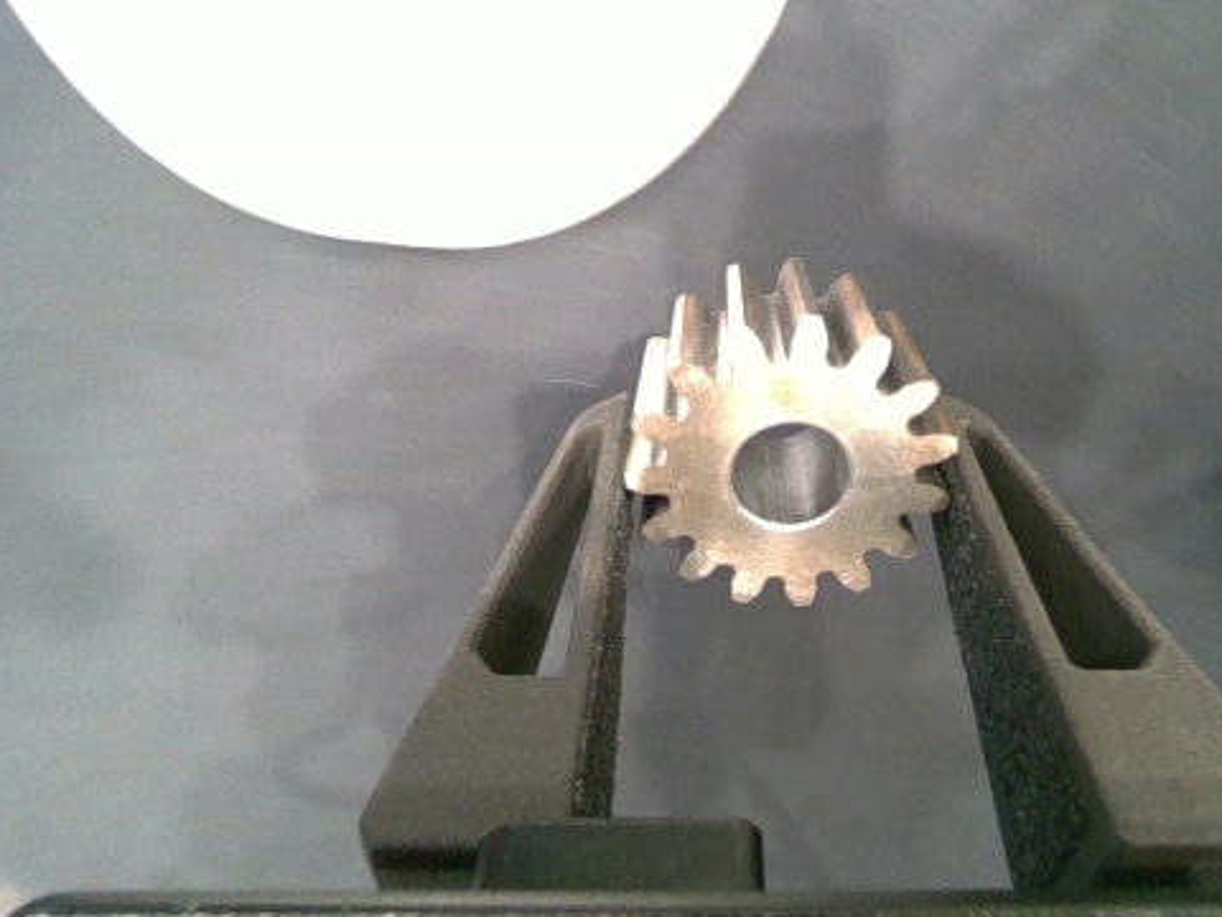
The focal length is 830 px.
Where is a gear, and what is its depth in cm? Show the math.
Location: (780, 454)
Opposite edges: (636, 414), (957, 453)
Apparent span = sqrt((957 - 636)**2 + (453 - 414)**2) = 323 px
Real span ~ 3.9 cm
Distance from the camera = focal length * real span / apparent span = 830 * 3.9 / 323 = 10.0 cm
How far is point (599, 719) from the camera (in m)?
0.08
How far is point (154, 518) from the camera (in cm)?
19.5
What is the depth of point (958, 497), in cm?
10.0
